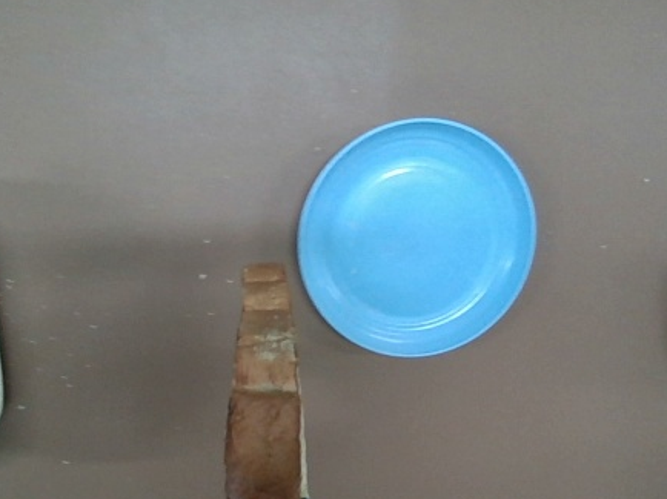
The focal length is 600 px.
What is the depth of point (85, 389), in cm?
52.1
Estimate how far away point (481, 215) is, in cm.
50.3
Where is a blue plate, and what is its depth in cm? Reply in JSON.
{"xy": [418, 223], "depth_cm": 50.2}
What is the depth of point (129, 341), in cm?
51.3
